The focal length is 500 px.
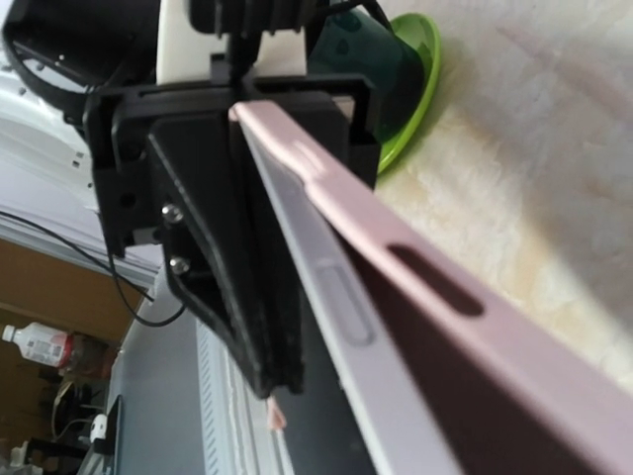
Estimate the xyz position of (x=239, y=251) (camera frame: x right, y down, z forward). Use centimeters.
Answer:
(-1.7, 0.3, 12.0)

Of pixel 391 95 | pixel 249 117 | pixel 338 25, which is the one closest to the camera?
pixel 249 117

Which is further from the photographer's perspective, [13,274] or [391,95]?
[13,274]

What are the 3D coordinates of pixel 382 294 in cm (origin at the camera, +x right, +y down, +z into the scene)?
(1.0, 0.8, 6.9)

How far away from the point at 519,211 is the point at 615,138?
0.057 meters

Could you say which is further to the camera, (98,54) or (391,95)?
(391,95)

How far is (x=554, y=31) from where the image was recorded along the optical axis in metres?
0.249

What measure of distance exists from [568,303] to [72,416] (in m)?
3.638

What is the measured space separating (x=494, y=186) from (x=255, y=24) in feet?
0.558

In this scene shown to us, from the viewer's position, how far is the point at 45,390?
4457mm

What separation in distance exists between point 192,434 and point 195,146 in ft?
1.403

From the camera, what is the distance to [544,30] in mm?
256

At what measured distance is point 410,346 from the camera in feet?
0.208

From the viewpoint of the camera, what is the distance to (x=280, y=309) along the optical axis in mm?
110

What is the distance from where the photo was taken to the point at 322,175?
0.091 metres

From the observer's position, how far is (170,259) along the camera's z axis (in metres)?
0.159

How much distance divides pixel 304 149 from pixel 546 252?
15.5 centimetres

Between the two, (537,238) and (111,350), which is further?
(111,350)

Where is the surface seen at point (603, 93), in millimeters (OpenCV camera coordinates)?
(135, -67, 210)

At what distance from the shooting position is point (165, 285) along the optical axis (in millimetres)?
796

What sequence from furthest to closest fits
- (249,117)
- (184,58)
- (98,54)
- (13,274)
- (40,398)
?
1. (40,398)
2. (13,274)
3. (98,54)
4. (184,58)
5. (249,117)

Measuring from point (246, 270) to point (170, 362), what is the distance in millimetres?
563

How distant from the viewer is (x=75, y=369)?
3.143 ft
